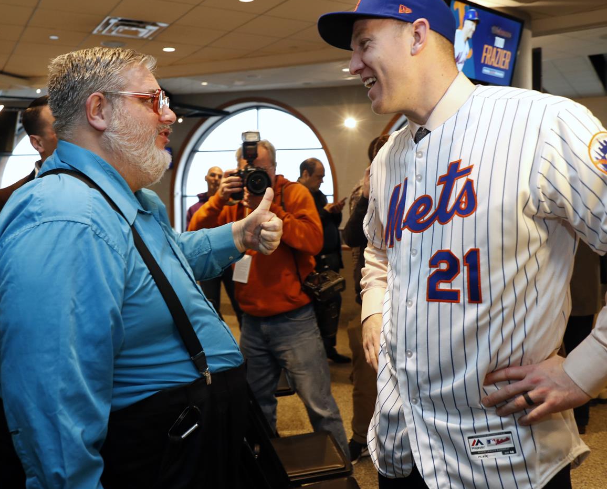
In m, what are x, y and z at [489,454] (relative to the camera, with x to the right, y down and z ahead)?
(0.37, 0.42, 1.14)

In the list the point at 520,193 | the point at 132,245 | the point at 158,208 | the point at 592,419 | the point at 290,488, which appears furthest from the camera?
the point at 592,419

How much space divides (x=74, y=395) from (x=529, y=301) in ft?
3.06

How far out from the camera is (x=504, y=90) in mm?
1246

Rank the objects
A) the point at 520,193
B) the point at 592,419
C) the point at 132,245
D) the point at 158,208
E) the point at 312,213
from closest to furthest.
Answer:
the point at 520,193
the point at 132,245
the point at 158,208
the point at 312,213
the point at 592,419

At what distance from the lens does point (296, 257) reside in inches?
122

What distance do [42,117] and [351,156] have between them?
792 centimetres

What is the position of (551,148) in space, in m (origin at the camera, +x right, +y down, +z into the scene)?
(0.47, -0.18, 1.09)

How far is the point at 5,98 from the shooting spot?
40.8 ft

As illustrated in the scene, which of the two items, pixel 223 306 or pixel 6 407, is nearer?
pixel 6 407

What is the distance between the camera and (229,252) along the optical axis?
1.88 metres

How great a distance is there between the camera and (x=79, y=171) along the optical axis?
137cm

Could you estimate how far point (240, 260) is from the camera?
3118 millimetres

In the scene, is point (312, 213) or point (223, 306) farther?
point (223, 306)

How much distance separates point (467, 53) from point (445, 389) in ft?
15.7

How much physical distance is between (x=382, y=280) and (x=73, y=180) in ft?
2.72

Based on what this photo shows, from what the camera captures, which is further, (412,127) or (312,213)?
(312,213)

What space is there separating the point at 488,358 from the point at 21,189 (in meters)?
1.06

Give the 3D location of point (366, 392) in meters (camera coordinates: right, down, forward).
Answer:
(0.36, 0.86, 3.34)

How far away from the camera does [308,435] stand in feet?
8.89

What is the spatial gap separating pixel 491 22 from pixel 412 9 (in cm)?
476

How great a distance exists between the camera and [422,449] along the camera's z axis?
3.96 feet

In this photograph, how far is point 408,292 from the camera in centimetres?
126
